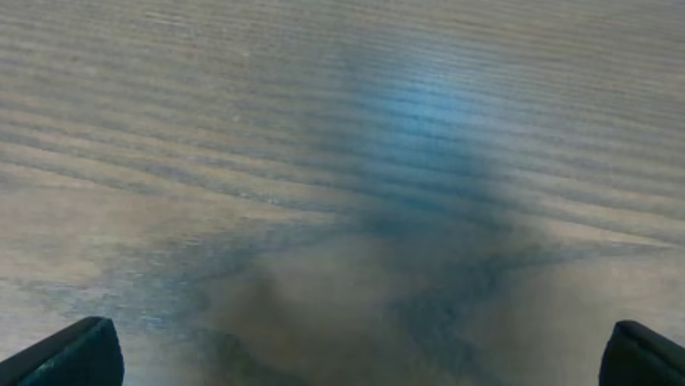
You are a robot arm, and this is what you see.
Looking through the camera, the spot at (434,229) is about 0.196 metres away.
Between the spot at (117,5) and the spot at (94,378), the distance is 0.178 metres.
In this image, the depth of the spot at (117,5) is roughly 0.220 metres.
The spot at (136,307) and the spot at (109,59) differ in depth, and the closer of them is the spot at (136,307).
